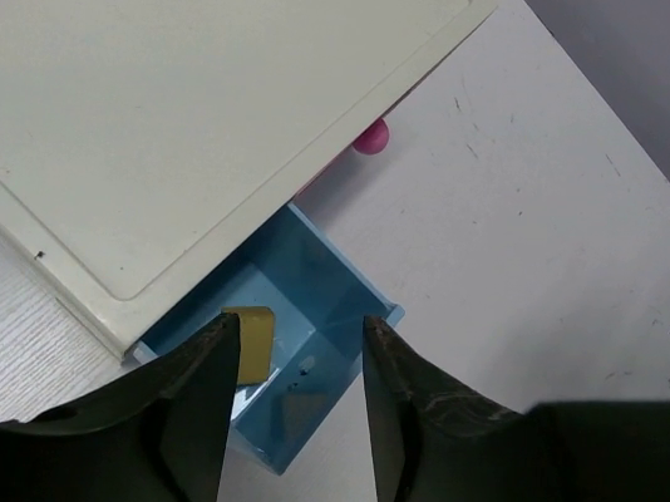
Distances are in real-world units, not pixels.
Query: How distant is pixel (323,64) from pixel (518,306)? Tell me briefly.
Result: The estimated distance from pixel (323,64) to pixel (518,306) is 291 mm.
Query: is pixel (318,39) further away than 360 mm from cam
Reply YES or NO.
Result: NO
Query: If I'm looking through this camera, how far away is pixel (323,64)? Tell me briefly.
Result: The camera depth at pixel (323,64) is 197 mm.
